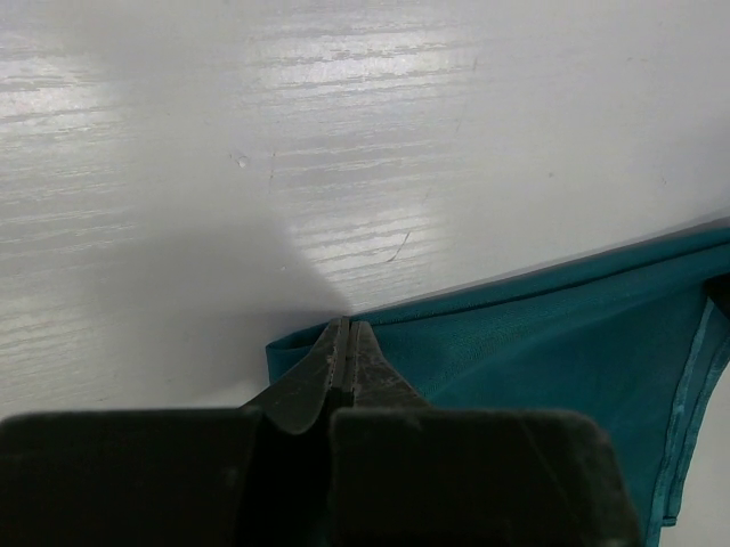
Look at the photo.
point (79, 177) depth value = 10.9cm.
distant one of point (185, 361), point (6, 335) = Point (185, 361).
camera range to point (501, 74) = 14.1cm.
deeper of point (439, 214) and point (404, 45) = Point (439, 214).
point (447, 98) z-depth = 13.8cm.
